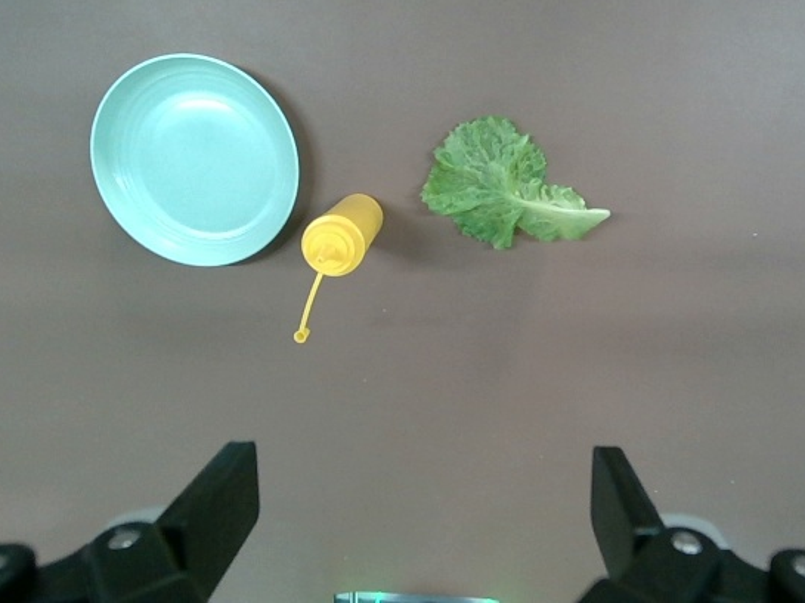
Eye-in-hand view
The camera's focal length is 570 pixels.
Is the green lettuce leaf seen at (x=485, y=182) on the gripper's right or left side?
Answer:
right
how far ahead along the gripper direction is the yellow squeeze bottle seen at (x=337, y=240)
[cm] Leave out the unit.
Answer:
26.4
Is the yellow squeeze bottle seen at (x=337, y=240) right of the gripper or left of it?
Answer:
left
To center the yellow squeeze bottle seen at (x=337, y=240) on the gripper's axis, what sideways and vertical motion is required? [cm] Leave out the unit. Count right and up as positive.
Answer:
(-8.2, 3.7)
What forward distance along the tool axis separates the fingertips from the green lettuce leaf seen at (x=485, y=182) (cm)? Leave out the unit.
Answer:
39.0
